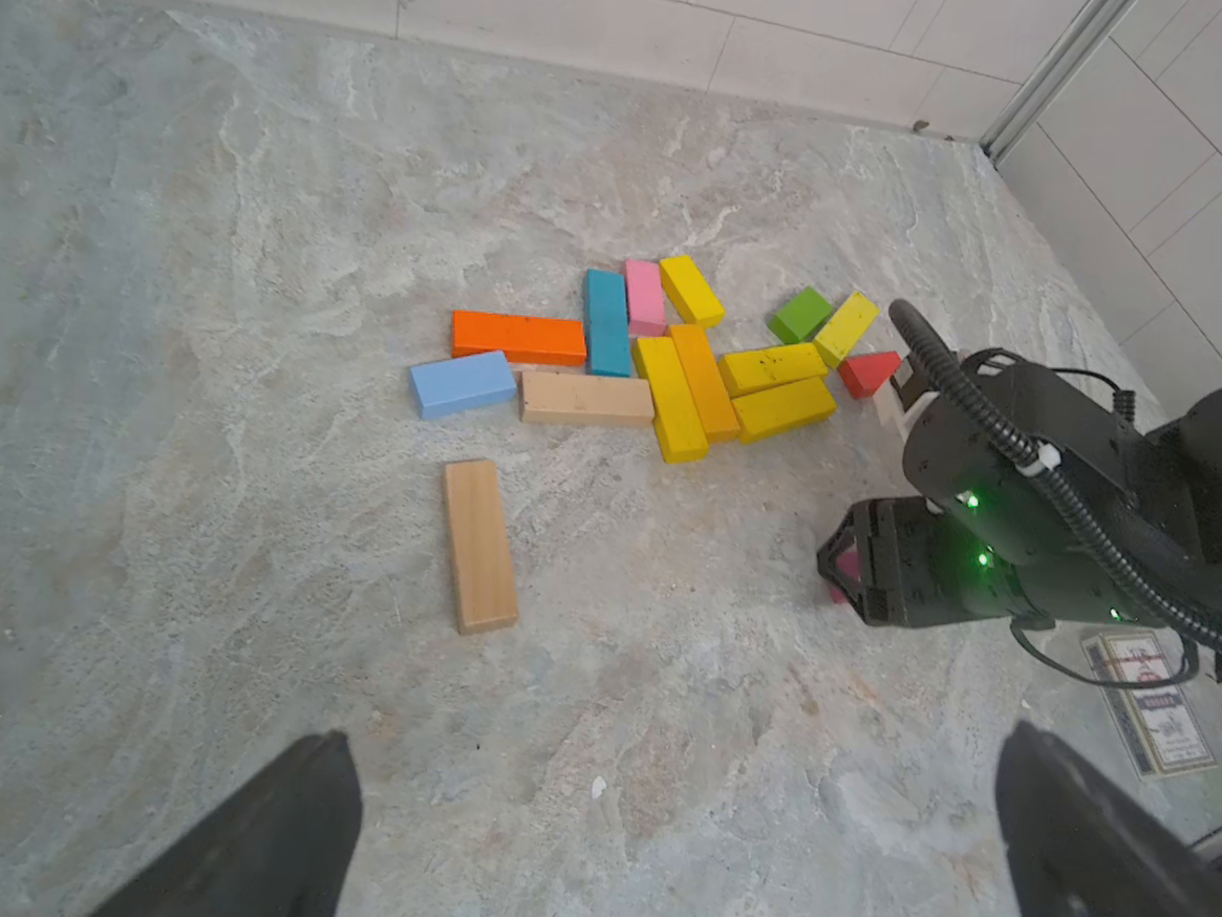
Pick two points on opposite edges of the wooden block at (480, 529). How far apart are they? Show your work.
Actual size ~ 8.6 cm
Edges: (474, 460), (489, 630)
Apparent size = sqrt((489 - 474)**2 + (630 - 460)**2) = 171 px
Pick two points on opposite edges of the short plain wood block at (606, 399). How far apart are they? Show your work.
Actual size ~ 8.7 cm
Edges: (522, 396), (653, 401)
Apparent size = sqrt((653 - 522)**2 + (401 - 396)**2) = 131 px
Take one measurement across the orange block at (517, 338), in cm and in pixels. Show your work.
Actual size ~ 8.5 cm
Edges: (453, 333), (585, 344)
Apparent size = sqrt((585 - 453)**2 + (344 - 333)**2) = 132 px
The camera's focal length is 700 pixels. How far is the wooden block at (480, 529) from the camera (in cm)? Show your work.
Depth = focal length * actual size / apparent size = 700 * 8.6 / 171 = 35.2 cm
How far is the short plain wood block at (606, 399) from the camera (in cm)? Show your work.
Depth = focal length * actual size / apparent size = 700 * 8.7 / 131 = 46.5 cm
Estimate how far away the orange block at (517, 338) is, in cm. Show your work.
Depth = focal length * actual size / apparent size = 700 * 8.5 / 132 = 45.1 cm
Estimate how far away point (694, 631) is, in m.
0.402
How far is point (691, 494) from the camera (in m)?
0.453
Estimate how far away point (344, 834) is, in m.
0.090
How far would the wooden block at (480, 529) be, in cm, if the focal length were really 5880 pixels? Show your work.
Depth = focal length * actual size / apparent size = 5880 * 8.6 / 171 = 295.7 cm
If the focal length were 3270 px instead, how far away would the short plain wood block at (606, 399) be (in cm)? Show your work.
Depth = focal length * actual size / apparent size = 3270 * 8.7 / 131 = 217.2 cm
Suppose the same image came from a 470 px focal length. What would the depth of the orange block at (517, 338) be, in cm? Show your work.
Depth = focal length * actual size / apparent size = 470 * 8.5 / 132 = 30.3 cm
